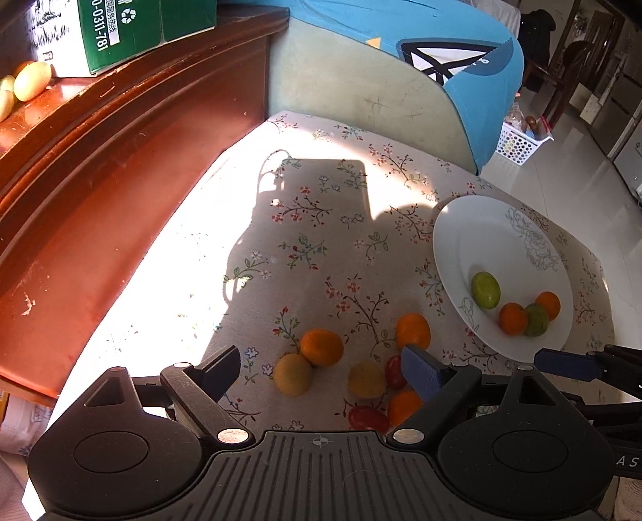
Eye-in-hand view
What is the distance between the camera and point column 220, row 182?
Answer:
approx. 30.1 cm
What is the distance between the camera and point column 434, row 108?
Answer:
approx. 31.3 cm
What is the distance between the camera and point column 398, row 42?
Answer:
approx. 25.9 cm
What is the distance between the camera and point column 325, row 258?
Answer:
approx. 27.2 cm
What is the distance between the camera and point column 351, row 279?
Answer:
approx. 26.5 cm
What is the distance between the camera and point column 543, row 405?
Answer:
approx. 5.9 cm
